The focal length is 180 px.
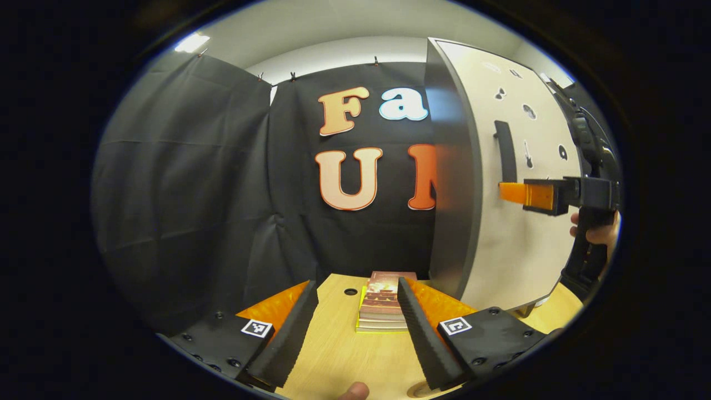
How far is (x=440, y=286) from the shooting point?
0.404 meters

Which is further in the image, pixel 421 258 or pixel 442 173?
pixel 421 258

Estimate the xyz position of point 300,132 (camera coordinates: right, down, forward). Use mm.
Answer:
(-305, -420, 840)

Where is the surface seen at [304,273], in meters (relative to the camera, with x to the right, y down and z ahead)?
(-0.313, 0.460, 0.931)

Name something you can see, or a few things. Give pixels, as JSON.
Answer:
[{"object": "wooden table", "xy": [339, 350]}, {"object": "handle", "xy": [505, 150]}, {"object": "cabinet", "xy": [516, 250]}]

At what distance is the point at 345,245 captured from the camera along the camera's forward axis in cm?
84.8

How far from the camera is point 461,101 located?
24.2cm

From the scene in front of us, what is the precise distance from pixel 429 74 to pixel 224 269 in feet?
3.795

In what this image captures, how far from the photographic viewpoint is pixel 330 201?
0.845 metres

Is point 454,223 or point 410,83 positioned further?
point 410,83

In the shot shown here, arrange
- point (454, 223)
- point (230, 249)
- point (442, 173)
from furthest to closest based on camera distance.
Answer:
point (230, 249) → point (442, 173) → point (454, 223)

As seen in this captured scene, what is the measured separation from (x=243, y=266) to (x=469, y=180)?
911mm

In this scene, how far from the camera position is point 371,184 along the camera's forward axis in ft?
2.578

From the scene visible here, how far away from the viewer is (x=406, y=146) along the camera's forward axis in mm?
737

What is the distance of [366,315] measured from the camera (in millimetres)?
399

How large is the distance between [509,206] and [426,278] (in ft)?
2.200

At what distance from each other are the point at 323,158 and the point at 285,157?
20.5 cm

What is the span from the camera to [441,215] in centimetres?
49.6
